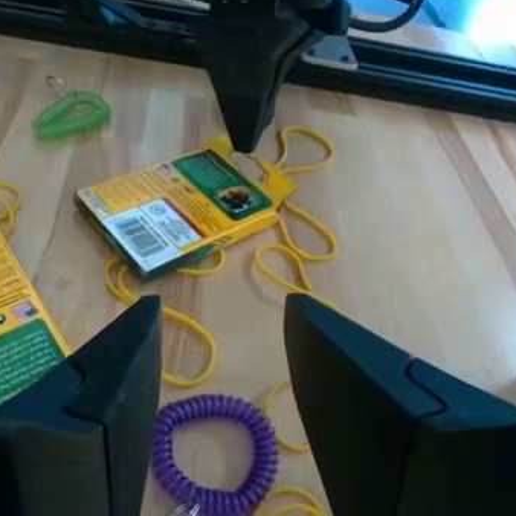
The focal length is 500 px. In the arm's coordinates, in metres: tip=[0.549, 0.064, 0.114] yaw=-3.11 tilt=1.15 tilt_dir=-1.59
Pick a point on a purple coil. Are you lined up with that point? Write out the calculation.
Purple coil: pixel (212, 440)
Going straight down, the gripper lands at: (178, 495)
Offset right in the image ≈ 0.015 m
Offset up in the image ≈ 0.025 m
Image right, in the arm's axes = (cos(yaw), sin(yaw)) = (cos(-3.11), sin(-3.11)) = (-1.000, -0.032)
Image up, in the arm's axes = (-sin(yaw), cos(yaw)) = (0.032, -1.000)
Move = offset right · image right + offset up · image up = 0.015 · (-1.000, -0.032) + 0.025 · (0.032, -1.000) = (-0.014, -0.025) m
Target = tip + move = (0.549, 0.064) + (-0.014, -0.025) = (0.535, 0.039) m
Distance to move = √((-0.014)² + (-0.025)²) = 0.029 m
Lined up (within 0.02 m)? 0.029 ≥ 0.02, so no
